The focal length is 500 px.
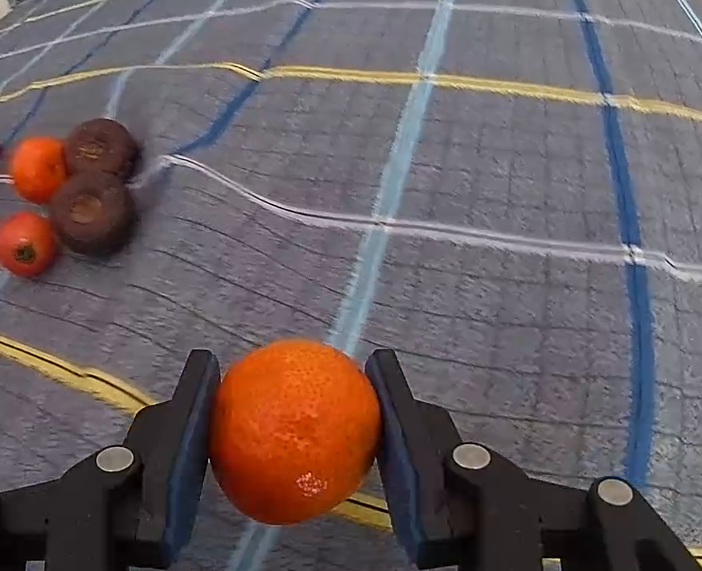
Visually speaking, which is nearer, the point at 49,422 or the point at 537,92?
the point at 49,422

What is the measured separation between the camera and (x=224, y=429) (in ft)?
0.310

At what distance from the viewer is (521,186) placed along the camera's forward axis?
205 millimetres

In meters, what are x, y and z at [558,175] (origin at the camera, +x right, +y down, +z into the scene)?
(0.095, -0.047, 0.205)

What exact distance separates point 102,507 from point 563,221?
18.8 centimetres

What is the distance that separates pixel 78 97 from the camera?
0.320 meters

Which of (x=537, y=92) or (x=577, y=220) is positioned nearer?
(x=577, y=220)

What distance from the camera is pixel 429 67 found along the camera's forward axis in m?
0.269

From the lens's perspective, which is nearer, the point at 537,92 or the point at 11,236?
the point at 11,236

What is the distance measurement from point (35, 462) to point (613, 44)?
388 millimetres

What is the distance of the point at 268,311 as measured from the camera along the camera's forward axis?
0.608 ft

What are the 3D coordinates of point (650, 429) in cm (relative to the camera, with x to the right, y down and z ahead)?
(10.0, 4.9, 13.7)

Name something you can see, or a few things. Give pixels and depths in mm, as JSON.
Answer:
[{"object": "mandarin", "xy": [295, 432], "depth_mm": 90}]

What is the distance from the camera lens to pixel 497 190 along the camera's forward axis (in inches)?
8.09

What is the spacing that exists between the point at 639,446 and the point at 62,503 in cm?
15.7

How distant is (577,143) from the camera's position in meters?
0.215

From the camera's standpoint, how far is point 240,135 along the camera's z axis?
0.252 m

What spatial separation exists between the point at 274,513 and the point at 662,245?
0.177m
